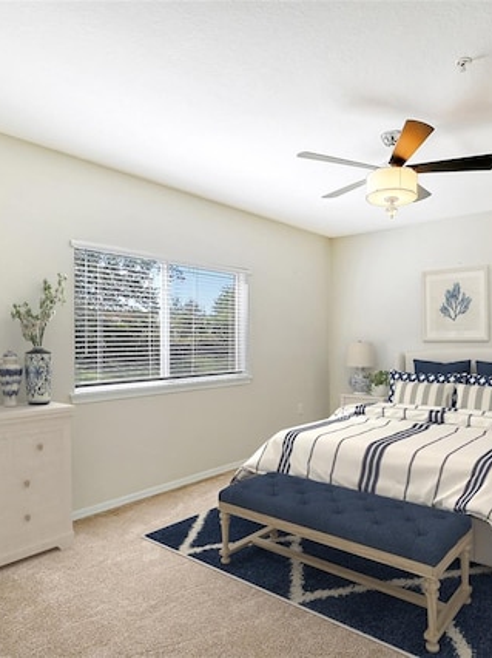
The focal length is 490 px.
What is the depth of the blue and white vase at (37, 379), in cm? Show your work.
Edges: (37, 347), (37, 404)
True span: about 36.0 cm
Span in pixels = 404 - 347 = 57 px
Distance = focal length * true span / span in pixels = 490 * 36.0 / 57 = 309.5 cm
